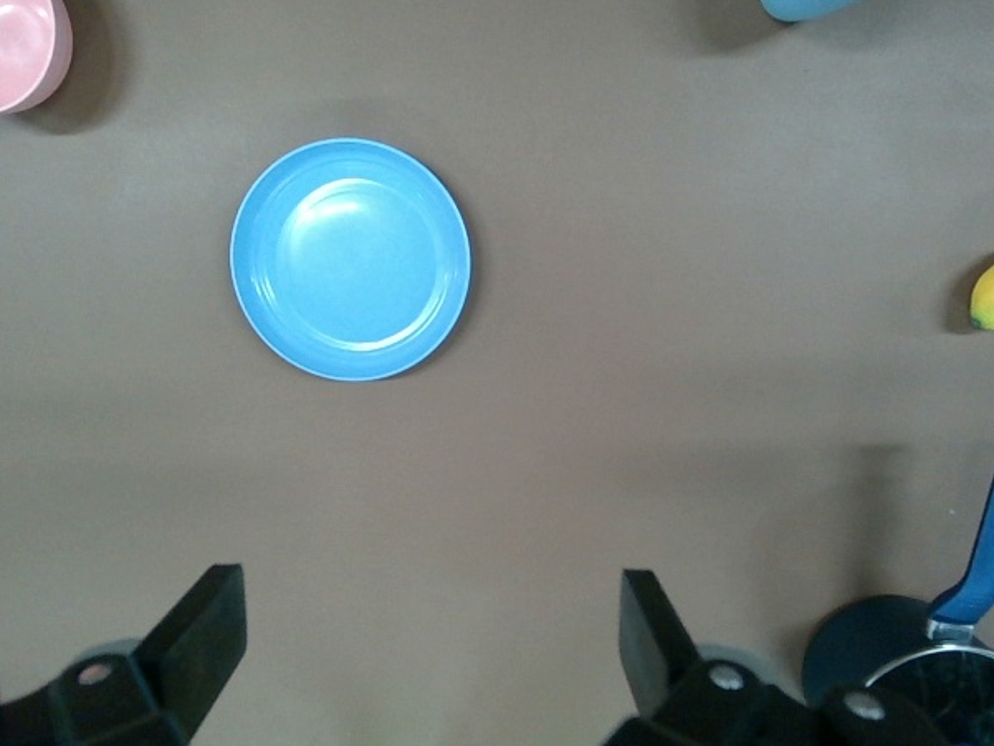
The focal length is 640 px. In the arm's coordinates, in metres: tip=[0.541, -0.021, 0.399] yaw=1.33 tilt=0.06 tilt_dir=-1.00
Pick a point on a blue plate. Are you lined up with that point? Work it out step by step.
Blue plate: pixel (349, 245)
Going straight down, the gripper lands at: (481, 347)
Error right in the picture ≈ -0.111 m
Error up in the picture ≈ 0.090 m
Picture right, in the arm's axes = (cos(yaw), sin(yaw)) = (cos(1.33), sin(1.33)) = (0.238, 0.971)
Picture up, in the arm's axes = (-sin(yaw), cos(yaw)) = (-0.971, 0.238)
Move = error right × picture right + error up × picture up = -0.111 × (0.238, 0.971) + 0.090 × (-0.971, 0.238) = (-0.114, -0.086) m
New position = tip + move = (0.541, -0.021) + (-0.114, -0.086) = (0.427, -0.107) m
Length of the move = √((-0.114)² + (-0.086)²) = 0.143 m
Lined up (within 0.02 m)? 0.143 ≥ 0.02, so no
